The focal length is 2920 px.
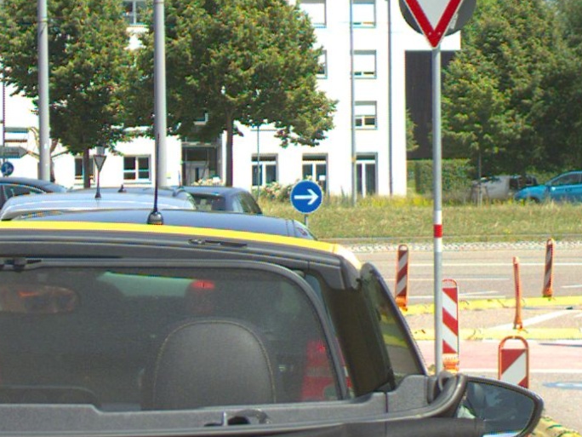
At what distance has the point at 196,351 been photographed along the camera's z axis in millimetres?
4642

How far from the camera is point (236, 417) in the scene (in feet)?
15.2

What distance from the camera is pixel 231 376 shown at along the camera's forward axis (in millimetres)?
4653

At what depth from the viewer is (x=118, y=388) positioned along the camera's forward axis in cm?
465

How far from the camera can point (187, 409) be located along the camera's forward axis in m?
4.64

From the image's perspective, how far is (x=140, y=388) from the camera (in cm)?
464

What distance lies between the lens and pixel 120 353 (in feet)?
15.3

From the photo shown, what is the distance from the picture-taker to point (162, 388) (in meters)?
4.64

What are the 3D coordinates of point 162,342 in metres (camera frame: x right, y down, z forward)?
(-0.21, 0.20, 4.66)

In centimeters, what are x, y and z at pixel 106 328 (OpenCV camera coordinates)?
(-30, 17, 465)

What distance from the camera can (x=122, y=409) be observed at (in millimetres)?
4643

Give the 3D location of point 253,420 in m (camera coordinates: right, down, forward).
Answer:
(-0.06, 0.32, 4.65)
